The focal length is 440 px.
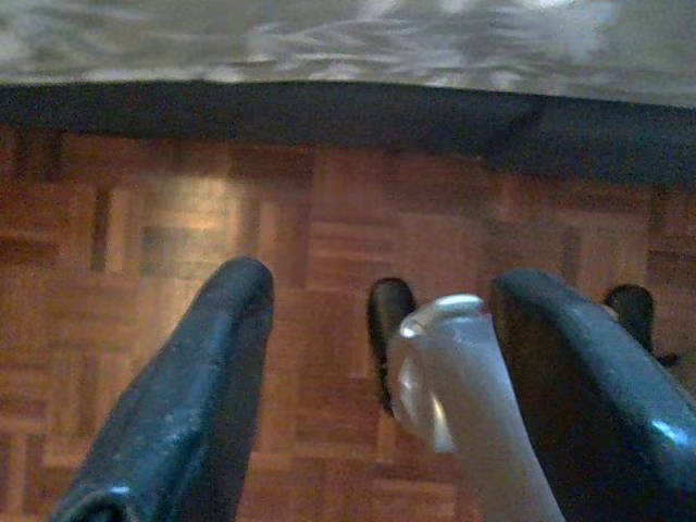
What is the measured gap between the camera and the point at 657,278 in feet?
2.171

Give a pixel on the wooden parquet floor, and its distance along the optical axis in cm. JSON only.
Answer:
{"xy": [219, 219], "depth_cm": 66.2}

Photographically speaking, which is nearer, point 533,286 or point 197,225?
point 533,286

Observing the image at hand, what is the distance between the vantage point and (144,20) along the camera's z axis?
0.968 ft

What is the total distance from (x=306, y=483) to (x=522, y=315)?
2.216 feet

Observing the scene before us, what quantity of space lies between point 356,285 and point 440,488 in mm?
341

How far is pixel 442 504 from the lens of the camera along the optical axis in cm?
66.8

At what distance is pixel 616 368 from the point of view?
63 mm

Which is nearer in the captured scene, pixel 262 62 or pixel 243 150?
pixel 262 62

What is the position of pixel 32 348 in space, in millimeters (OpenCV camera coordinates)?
(-482, 138, 665)

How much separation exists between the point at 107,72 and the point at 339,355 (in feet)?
1.518

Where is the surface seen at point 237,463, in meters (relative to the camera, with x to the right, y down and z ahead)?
(-0.018, 0.033, 0.070)

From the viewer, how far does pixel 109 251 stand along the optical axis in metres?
0.663

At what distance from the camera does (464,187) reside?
66.3cm

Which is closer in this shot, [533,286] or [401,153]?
[533,286]

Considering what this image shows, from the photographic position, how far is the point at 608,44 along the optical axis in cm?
30.7

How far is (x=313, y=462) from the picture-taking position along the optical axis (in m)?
0.666
